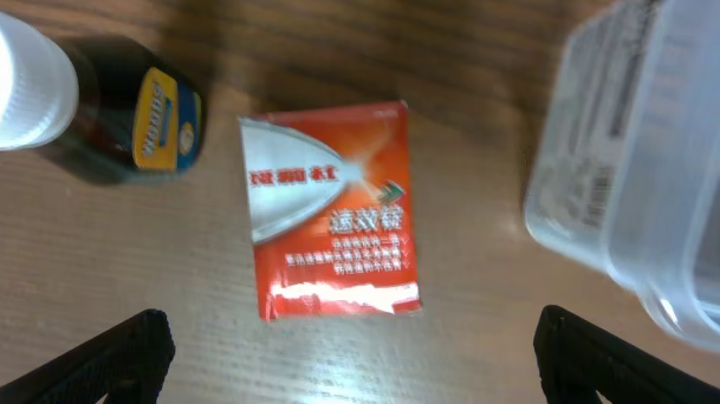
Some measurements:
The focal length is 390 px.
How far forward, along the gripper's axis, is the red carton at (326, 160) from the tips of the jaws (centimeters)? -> 7.5 cm more.
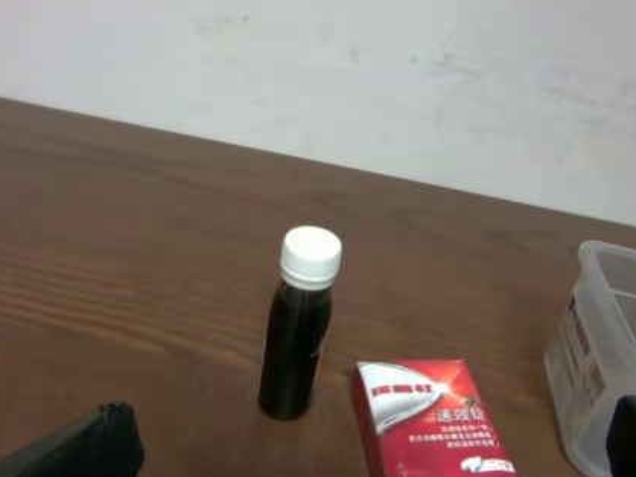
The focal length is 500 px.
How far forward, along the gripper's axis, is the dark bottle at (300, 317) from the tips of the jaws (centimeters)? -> 14.0 cm more.
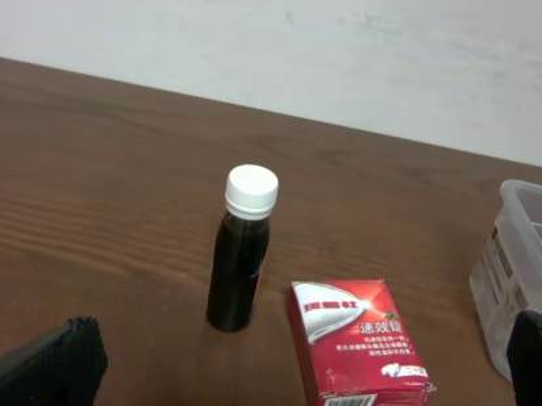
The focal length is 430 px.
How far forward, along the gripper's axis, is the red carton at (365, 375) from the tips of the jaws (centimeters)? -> 10.0 cm more.
